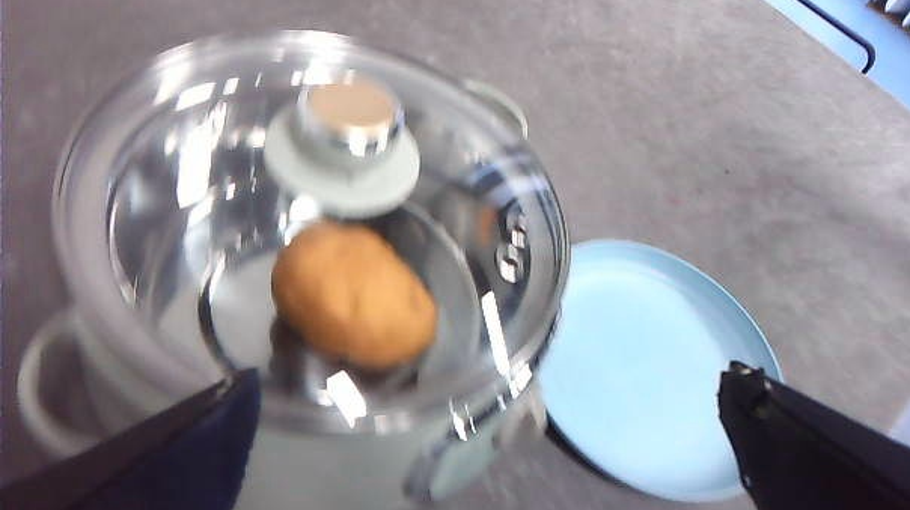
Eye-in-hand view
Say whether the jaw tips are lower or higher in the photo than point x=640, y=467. higher
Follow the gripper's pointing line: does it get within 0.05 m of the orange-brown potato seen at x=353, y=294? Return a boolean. false
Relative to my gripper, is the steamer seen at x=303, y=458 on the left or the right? left
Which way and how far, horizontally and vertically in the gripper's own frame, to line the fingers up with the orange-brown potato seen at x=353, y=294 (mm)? 72 to the left, 73 down
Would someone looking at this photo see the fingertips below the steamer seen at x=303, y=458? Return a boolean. false
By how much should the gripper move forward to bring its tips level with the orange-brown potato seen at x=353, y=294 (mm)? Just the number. 205
